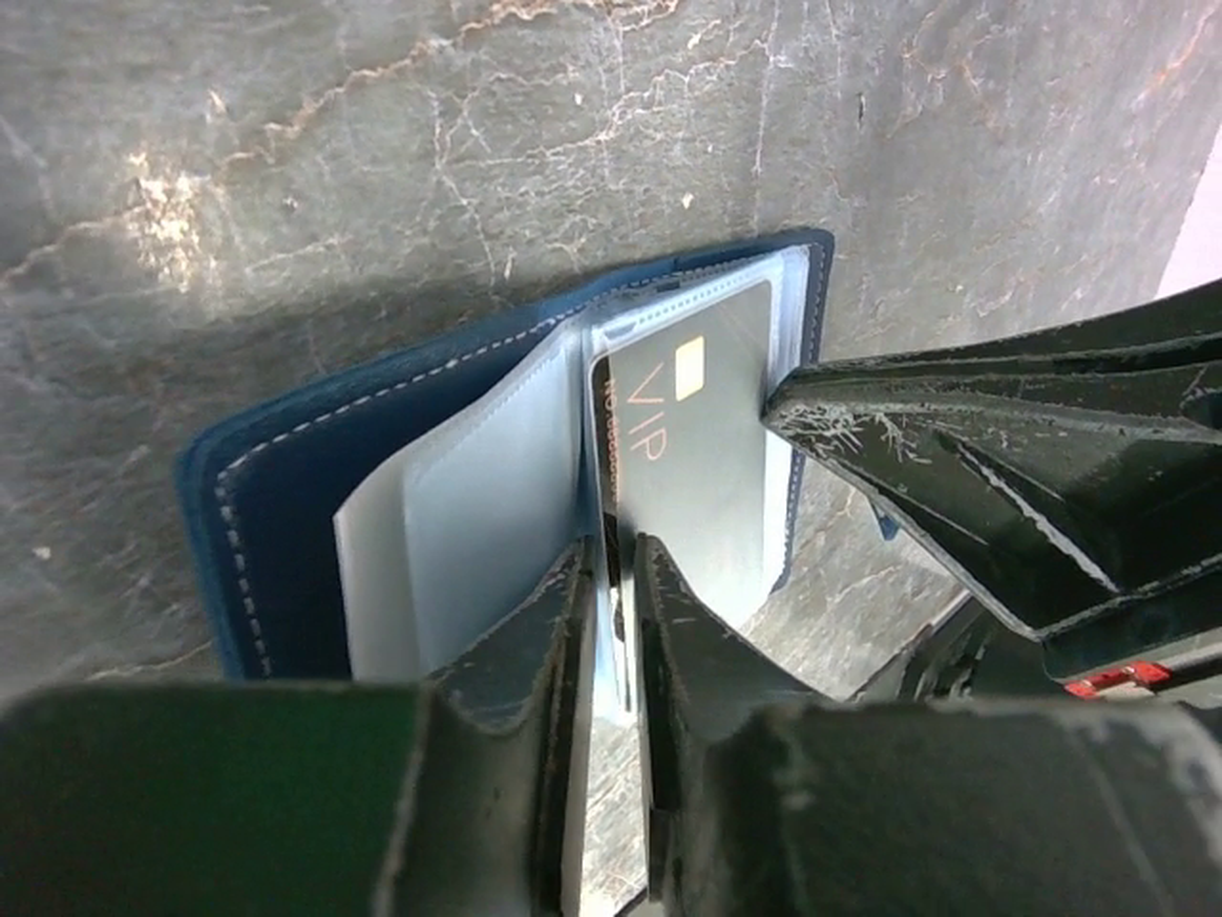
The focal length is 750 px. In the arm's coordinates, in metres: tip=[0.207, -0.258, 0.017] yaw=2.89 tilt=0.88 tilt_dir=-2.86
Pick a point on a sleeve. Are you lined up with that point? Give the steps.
Sleeve: at (697, 459)
Going straight down, the gripper lands at: (612, 559)
Offset right in the picture: about 0.027 m
Offset up in the picture: about 0.013 m
Picture right, in the arm's axes = (cos(yaw), sin(yaw)) = (cos(2.89), sin(2.89)) = (-0.969, 0.249)
Picture up, in the arm's axes = (-sin(yaw), cos(yaw)) = (-0.249, -0.969)
Move = offset right * picture right + offset up * picture up = 0.027 * (-0.969, 0.249) + 0.013 * (-0.249, -0.969) = (-0.029, -0.006) m
New position = tip + move = (0.207, -0.258) + (-0.029, -0.006) = (0.178, -0.264) m
Distance to move = sqrt((-0.029)^2 + (-0.006)^2) = 0.030 m
Lined up (within 0.02 m)? 0.030 >= 0.02, so no
